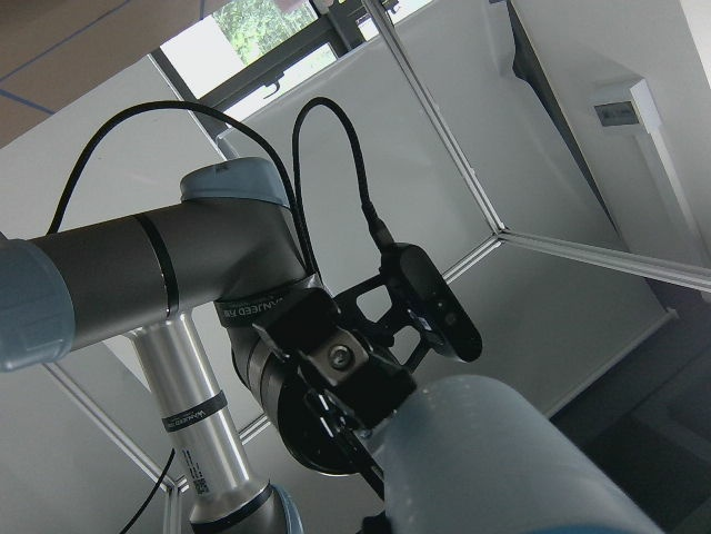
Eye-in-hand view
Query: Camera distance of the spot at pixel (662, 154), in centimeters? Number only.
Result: 250
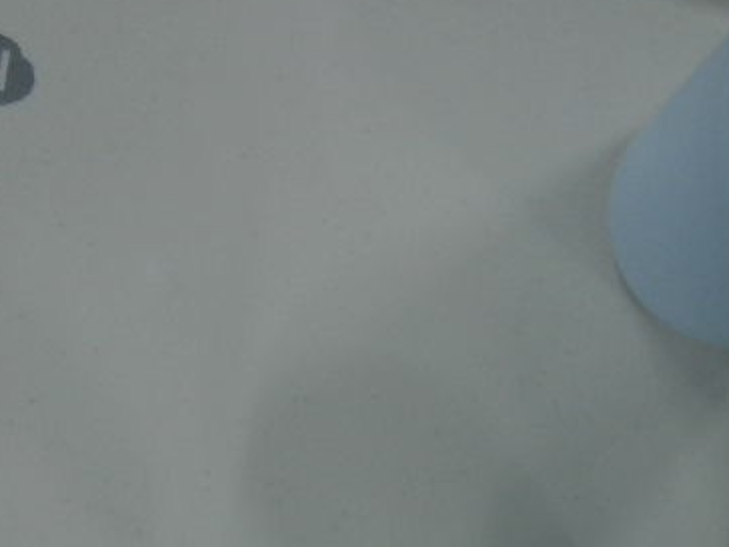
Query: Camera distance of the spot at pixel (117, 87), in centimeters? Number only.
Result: 20
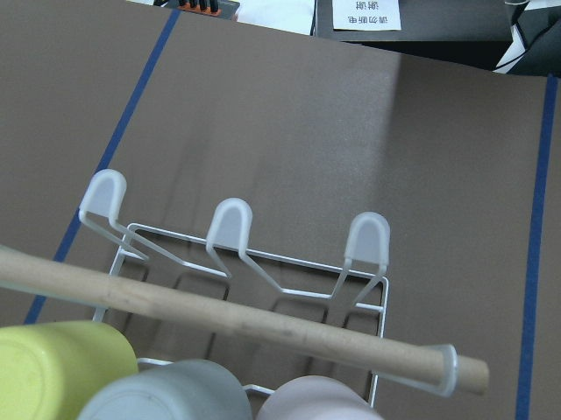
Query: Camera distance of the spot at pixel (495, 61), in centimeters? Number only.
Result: 50
